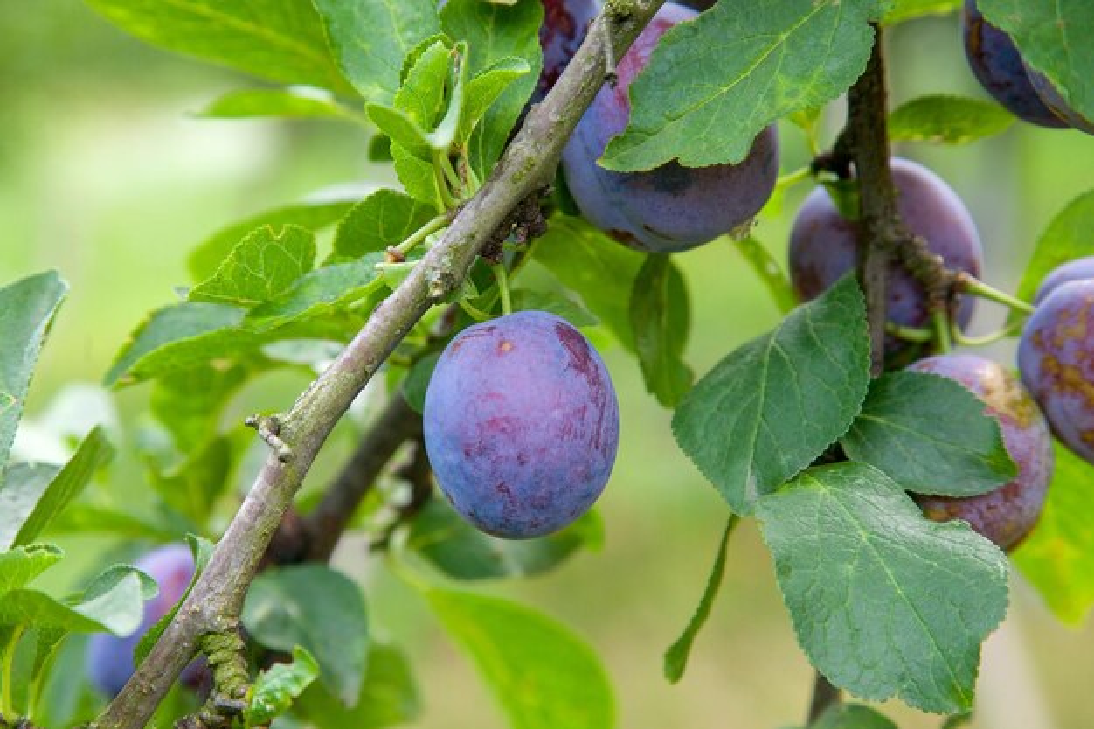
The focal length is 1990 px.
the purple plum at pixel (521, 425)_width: 4 centimetres
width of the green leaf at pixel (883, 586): 4 centimetres
